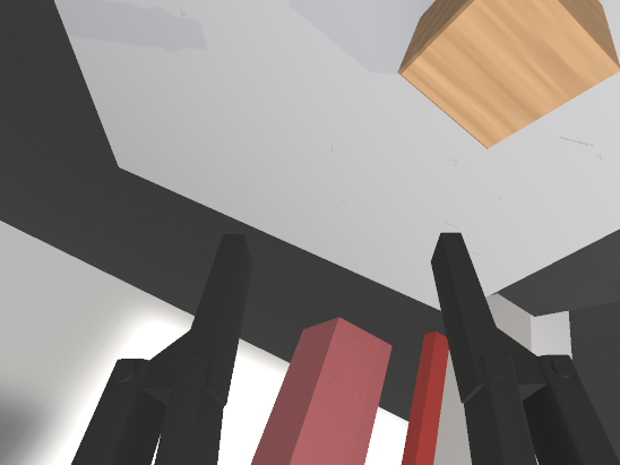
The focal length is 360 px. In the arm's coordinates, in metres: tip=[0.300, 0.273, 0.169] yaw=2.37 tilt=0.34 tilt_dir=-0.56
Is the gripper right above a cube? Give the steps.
Cube: at (509, 39)
Going straight down, the gripper lands at: (416, 51)
Error right in the image ≈ 0.038 m
Error up in the image ≈ 0.041 m
Image right, in the arm's axes = (cos(yaw), sin(yaw)) = (cos(2.37), sin(2.37)) = (-0.717, 0.697)
Image up, in the arm's axes = (-sin(yaw), cos(yaw)) = (-0.697, -0.717)
Move = error right · image right + error up · image up = 0.038 · (-0.717, 0.697) + 0.041 · (-0.697, -0.717) = (-0.056, -0.003) m
Target = tip + move = (0.300, 0.273) + (-0.056, -0.003) = (0.244, 0.270) m
Length of the move = √((-0.056)² + (-0.003)²) = 0.056 m
Lined up (within 0.02 m)? 0.056 ≥ 0.02, so no
